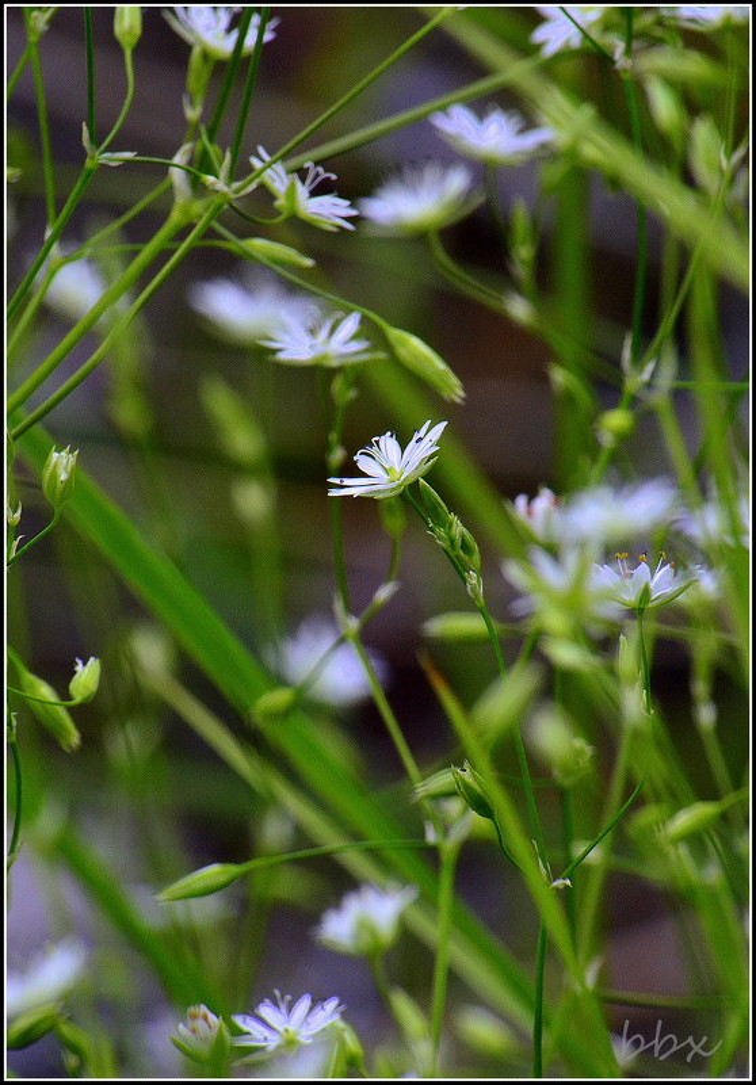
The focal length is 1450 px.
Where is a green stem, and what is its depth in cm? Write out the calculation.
Position in the image: (103, 308)
Endpoints: (14, 438), (214, 202)
Size in pixels = √((214 - 14)² + (438 - 202)²) = 309 px
Physical size ≈ 2.3 cm
Depth = focal length · physical size / size in pixels = 1450 · 2.3 / 309 = 10.8 cm
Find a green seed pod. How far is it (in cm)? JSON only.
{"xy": [202, 882], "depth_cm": 11.5}
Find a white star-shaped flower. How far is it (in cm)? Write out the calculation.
Position in the image: (489, 134)
Endpoints: (431, 123), (549, 142)
Size in pixels = √((549 - 431)² + (142 - 123)²) = 120 px
Physical size ≈ 1.2 cm
Depth = focal length · physical size / size in pixels = 1450 · 1.2 / 120 = 14.5 cm
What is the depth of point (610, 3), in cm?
12.5
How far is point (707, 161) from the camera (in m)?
0.133
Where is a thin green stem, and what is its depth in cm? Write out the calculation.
Position in the image: (442, 950)
Endpoints: (434, 1074), (447, 844)
Size in pixels = √((447 - 434)² + (1074 - 844)²) = 230 px
Physical size ≈ 1.8 cm
Depth = focal length · physical size / size in pixels = 1450 · 1.8 / 230 = 11.3 cm
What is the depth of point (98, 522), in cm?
13.1
